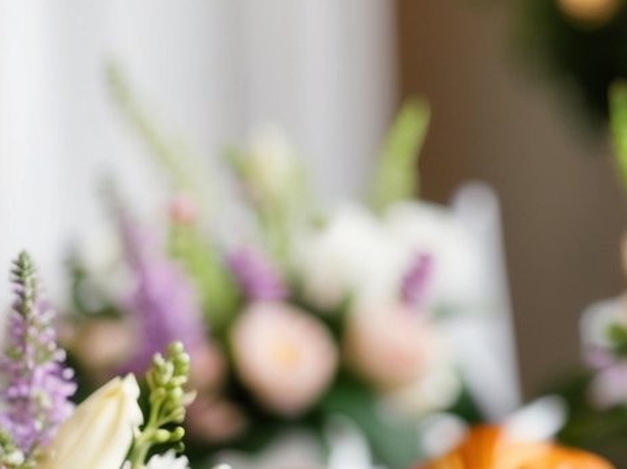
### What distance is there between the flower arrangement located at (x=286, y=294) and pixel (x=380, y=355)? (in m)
0.07 m.

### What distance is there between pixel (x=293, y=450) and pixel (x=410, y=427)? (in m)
0.08 m.

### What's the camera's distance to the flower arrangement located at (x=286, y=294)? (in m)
1.96 m.

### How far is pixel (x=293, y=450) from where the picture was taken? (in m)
1.99 m.

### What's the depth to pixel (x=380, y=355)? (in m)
1.96 m.

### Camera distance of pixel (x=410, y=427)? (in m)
2.03 m.

